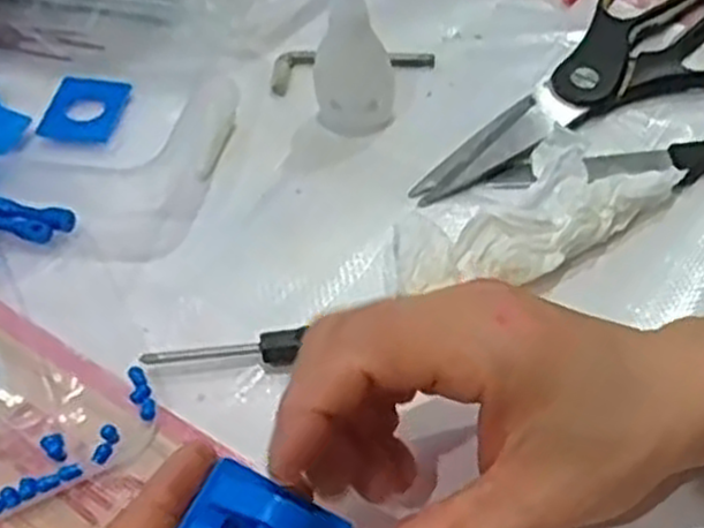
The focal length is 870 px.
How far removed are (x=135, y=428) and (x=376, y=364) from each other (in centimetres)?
13.9

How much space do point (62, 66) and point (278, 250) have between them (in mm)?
151

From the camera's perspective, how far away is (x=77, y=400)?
34.2 centimetres

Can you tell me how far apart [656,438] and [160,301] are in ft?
0.692

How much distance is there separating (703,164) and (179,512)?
285 millimetres

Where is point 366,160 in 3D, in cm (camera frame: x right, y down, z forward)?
(0.9, -4.6, 41.3)

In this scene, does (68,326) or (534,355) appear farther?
(68,326)

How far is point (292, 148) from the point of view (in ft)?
1.380

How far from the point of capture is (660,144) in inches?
16.26

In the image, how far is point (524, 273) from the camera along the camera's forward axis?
0.352 m

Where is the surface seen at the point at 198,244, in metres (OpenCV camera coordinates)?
(-0.064, -0.006, 0.390)

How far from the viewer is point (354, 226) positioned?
38.8 cm

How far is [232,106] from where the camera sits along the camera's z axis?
1.413ft

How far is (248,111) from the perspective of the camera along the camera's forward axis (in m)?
0.433

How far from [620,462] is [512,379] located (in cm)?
4.8

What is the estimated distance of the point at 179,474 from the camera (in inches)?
9.55

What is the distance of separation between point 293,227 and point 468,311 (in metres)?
0.169

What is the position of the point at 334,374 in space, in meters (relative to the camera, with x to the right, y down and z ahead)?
(-0.004, 0.029, 0.227)

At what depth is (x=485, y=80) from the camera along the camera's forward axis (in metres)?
0.449
